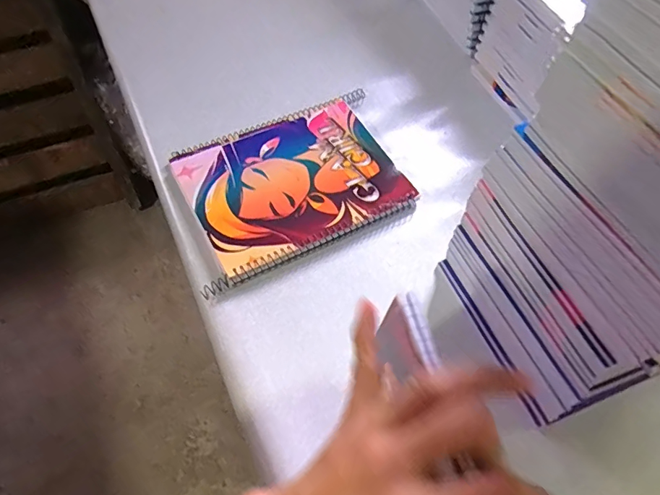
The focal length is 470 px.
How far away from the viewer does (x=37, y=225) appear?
1.317 metres

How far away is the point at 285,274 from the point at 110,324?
99.6 cm

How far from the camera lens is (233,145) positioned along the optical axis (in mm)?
470

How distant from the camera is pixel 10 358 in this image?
1157mm

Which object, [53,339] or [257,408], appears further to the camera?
[53,339]

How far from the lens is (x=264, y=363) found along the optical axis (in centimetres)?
36.4

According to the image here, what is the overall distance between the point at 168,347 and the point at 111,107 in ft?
2.029

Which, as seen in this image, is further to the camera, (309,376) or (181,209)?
(181,209)

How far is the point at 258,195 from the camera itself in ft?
1.435

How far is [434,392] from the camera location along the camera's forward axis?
205 millimetres

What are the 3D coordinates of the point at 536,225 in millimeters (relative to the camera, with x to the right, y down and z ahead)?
(132, -14, 305)

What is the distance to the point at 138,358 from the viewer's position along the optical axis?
1.183 meters

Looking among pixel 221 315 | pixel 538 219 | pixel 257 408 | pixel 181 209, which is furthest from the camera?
pixel 181 209

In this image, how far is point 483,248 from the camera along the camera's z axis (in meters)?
0.362

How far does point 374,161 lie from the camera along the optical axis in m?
0.470

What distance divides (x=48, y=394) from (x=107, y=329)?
197 mm

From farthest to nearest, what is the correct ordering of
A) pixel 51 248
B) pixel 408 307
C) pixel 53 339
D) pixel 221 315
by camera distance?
pixel 51 248 → pixel 53 339 → pixel 221 315 → pixel 408 307

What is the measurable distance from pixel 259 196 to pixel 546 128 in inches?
10.00

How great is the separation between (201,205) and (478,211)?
24.2 cm

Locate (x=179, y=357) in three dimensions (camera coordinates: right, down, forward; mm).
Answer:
(-381, 277, 1176)

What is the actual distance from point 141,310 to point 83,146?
0.472 meters

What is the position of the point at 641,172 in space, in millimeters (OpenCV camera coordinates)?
(141, -34, 219)

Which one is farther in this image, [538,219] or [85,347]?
[85,347]
